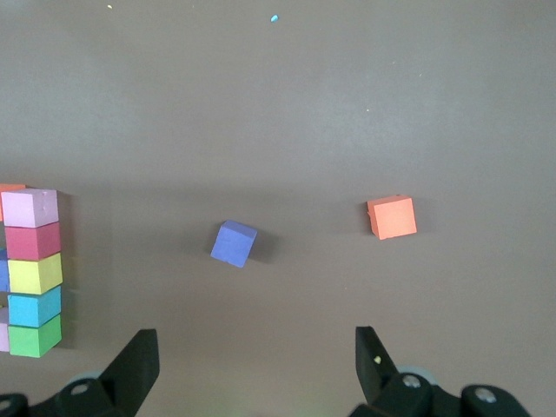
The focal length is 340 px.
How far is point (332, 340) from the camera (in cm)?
66.0
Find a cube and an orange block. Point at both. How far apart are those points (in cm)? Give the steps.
Cube: pixel (236, 236), depth: about 57.8 cm
Orange block: pixel (391, 213), depth: about 55.0 cm
Gap in the image plane: about 26.0 cm
Depth gap = 57.8 - 55.0 = 2.8 cm
Straight-line distance = sqrt(gap in the image plane^2 + depth gap^2) = sqrt(26.0^2 + 2.8^2) = 26.2 cm
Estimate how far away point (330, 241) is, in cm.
62.6
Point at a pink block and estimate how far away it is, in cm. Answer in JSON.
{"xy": [28, 243], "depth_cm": 60.7}
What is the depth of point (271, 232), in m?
0.631
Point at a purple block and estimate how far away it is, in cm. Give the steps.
Location: (29, 208)
Edges: (28, 188), (31, 226)
Apparent span = sqrt((31 - 28)^2 + (226 - 188)^2) = 38 px
Physical span: about 7.1 cm
Depth = focal length * physical span / apparent span = 340 * 7.1 / 38 = 63.5 cm
